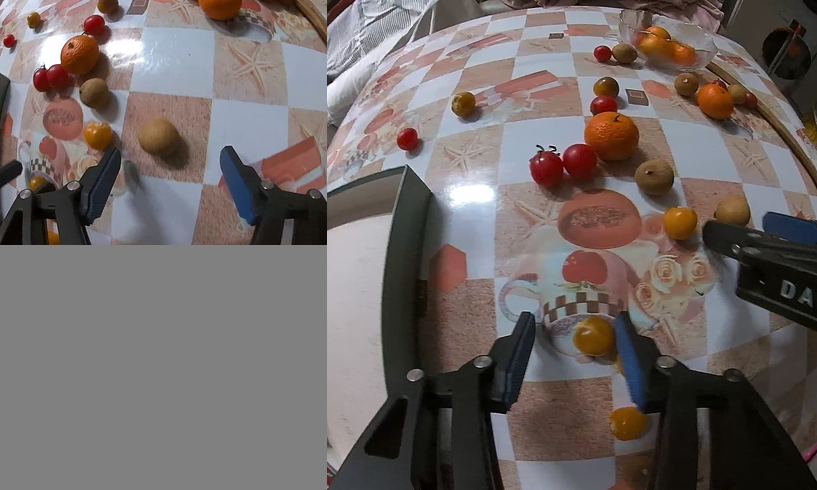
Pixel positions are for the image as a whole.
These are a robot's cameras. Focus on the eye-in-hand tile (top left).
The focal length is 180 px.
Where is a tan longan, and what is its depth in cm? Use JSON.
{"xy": [159, 136], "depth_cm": 10.9}
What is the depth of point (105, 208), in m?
0.12
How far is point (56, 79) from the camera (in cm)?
14.0
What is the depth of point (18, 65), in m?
0.17
